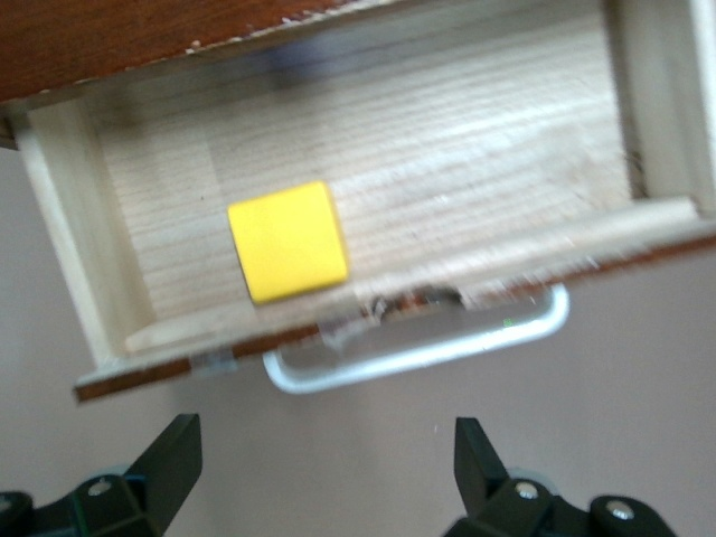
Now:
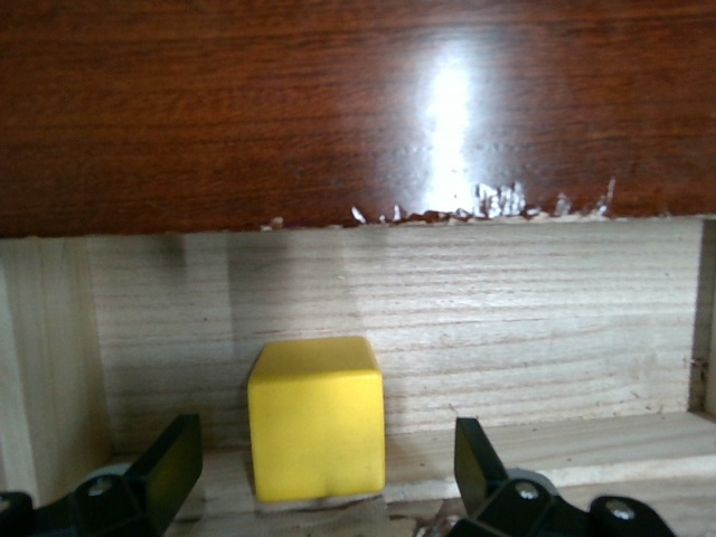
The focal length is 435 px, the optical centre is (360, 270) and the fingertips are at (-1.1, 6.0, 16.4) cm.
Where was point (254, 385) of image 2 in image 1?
[232, 211]
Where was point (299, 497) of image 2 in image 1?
[283, 291]
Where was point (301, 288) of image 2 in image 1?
[269, 157]
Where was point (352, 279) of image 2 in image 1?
[308, 141]
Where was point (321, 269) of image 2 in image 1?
[281, 139]
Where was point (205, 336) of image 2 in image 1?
[204, 211]
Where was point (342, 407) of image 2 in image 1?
[299, 215]
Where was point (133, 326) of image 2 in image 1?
[151, 214]
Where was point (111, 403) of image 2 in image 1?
[147, 279]
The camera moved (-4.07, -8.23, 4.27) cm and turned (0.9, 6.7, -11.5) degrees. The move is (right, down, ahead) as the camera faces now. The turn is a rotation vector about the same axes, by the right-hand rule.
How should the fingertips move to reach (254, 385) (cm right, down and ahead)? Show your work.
In image 1: (232, 211)
Lens distortion: small
Corrected for the turn = (232, 211) rotated by (-0.9, -6.7, 11.5) degrees = (190, 185)
Parallax in y = 185 - 385 = -200 px
Pixels from centre = 185 - 270 = -85 px
Depth = (focal length × move down - pixels from centre × move ahead) / parallax = (435 × (-8.23) - (-85) × 4.27) / (-200) = (-3580.05 - (-362.95)) / (-200) = -3217.1 / (-200) = 16.1 cm
Right of the camera = (x - centre x) × depth / focal length = (254 - 360) × 16.1 / 435 = -3.9 cm
Down from the camera = (y - centre y) × depth / focal length = (385 - 270) × 16.1 / 435 = 4.3 cm
From the fingertips = (right, down, depth) - fingertips = (-3.9, 4.3, 16.1) - (-1.1, 6.0, 16.4) = (-2.8, -1.7, -0.3) cm
Between the fingers? maybe
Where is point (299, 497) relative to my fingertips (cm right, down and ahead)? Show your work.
In image 1: (283, 291)
Lens distortion: small
Corrected for the turn = (283, 291) rotated by (-0.9, -6.7, 11.5) degrees = (226, 277)
Parallax in y = 277 - 497 = -220 px
Pixels from centre = 277 - 270 = 7 px
Depth = (focal length × move down - pixels from centre × move ahead) / parallax = (435 × (-8.23) - 7 × 4.27) / (-220) = (-3580.05 - 29.89) / (-220) = -3609.94 / (-220) = 16.4 cm
Right of the camera = (x - centre x) × depth / focal length = (299 - 360) × 16.4 / 435 = -2.3 cm
Down from the camera = (y - centre y) × depth / focal length = (497 - 270) × 16.4 / 435 = 8.6 cm
From the fingertips = (right, down, depth) - fingertips = (-2.3, 8.6, 16.4) - (-1.1, 6.0, 16.4) = (-1.2, 2.6, 0.0) cm
Between the fingers? no
